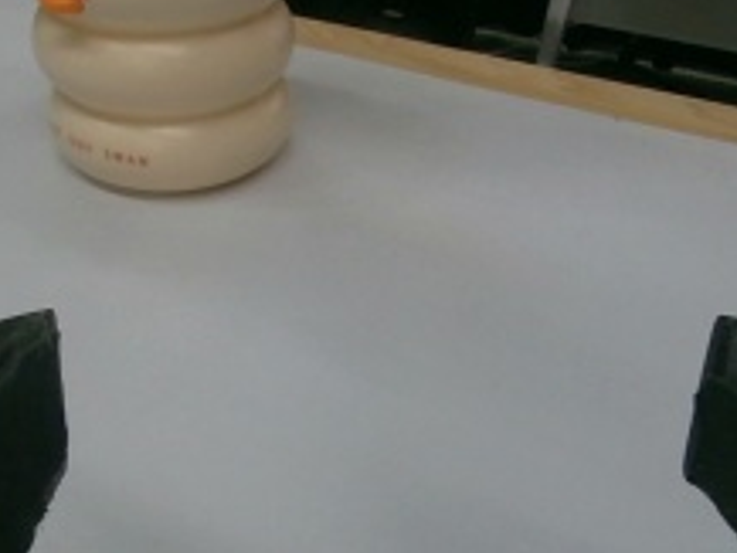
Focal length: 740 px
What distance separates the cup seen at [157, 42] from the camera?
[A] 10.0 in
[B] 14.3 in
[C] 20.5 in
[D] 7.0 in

A

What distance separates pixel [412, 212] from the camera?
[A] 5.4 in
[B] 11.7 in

B

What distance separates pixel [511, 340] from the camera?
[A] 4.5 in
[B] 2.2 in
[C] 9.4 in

C

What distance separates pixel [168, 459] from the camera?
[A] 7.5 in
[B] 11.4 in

A

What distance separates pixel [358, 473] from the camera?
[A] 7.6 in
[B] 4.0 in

A

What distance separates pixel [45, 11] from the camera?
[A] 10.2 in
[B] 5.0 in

A

